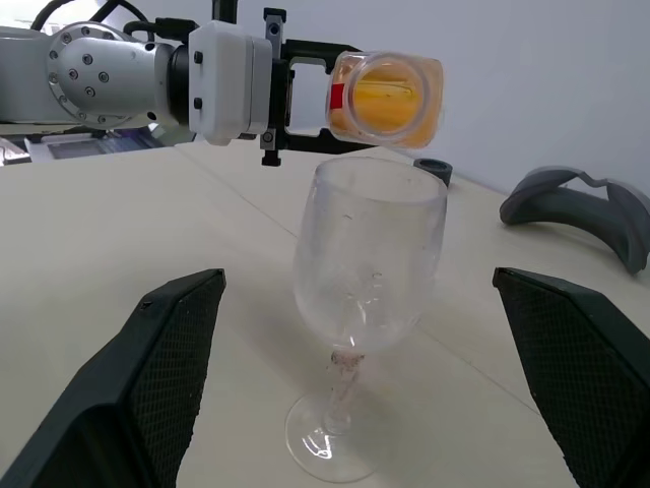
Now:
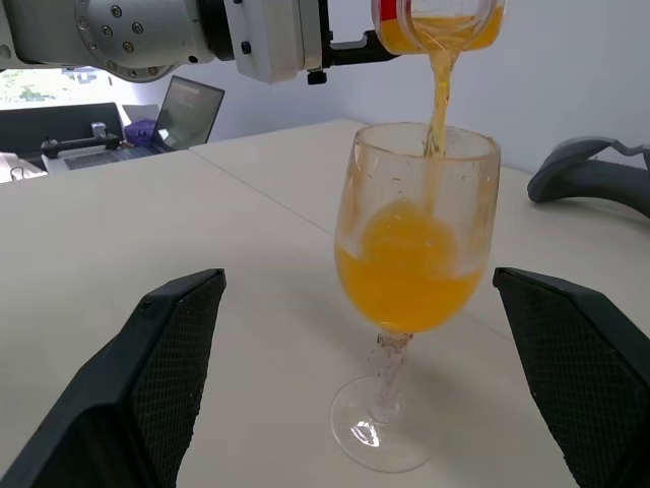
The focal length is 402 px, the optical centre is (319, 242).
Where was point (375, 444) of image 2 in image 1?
[327, 456]
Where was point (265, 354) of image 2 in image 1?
[229, 361]
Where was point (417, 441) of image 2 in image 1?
[366, 454]
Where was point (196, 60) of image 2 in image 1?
moved
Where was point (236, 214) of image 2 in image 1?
[214, 217]
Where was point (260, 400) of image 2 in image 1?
[219, 406]
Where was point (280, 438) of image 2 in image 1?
[235, 445]
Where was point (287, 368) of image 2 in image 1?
[249, 377]
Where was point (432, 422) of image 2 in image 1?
[381, 436]
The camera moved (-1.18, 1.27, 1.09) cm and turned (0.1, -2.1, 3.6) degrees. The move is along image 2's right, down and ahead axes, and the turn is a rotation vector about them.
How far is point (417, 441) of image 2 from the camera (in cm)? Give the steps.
Match in image 1: (366, 454)
Lens distortion: small
With the camera's turn undone = (366, 454) rotated by (-0.1, 2.1, -3.6) degrees = (394, 452)
Disparity in x = 394 - 417 = -23 px
Pixels from centre = 394 - 319 = 75 px
Depth = (focal length * move right - pixels from centre * move ahead) / disparity = (402 * (-1.18) - 75 * 1.09) / (-23) = (-474.36 - 81.75) / (-23) = -556.11 / (-23) = 24.2 cm
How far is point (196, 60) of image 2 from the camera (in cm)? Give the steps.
Match in image 1: it moved, so can't triangulate
Depth by eye ~ 23.3 cm
